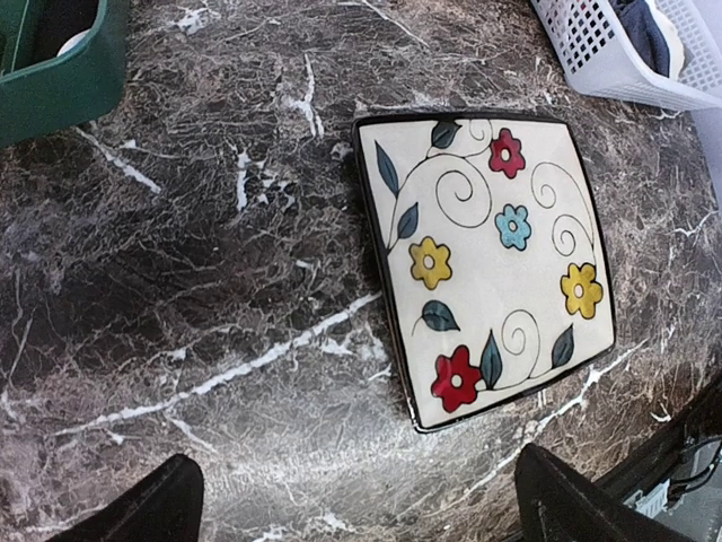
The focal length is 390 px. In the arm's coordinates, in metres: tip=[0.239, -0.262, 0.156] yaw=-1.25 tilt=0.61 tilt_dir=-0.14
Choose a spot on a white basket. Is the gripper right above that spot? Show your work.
White basket: pixel (602, 64)
Spot straight below the gripper: (288, 389)
Gap right in the picture ≈ 0.260 m
Gap up in the picture ≈ 0.256 m
Picture right, in the arm's axes = (cos(yaw), sin(yaw)) = (cos(-1.25), sin(-1.25)) = (0.315, -0.949)
Picture up, in the arm's axes = (-sin(yaw), cos(yaw)) = (0.949, 0.315)
Move = gap right × picture right + gap up × picture up = 0.260 × (0.315, -0.949) + 0.256 × (0.949, 0.315) = (0.325, -0.166) m
Target = tip + move = (0.239, -0.262) + (0.325, -0.166) = (0.564, -0.428) m
Length of the move = √(0.325² + (-0.166)²) = 0.365 m
Lined up (within 0.02 m)? 0.365 ≥ 0.02, so no
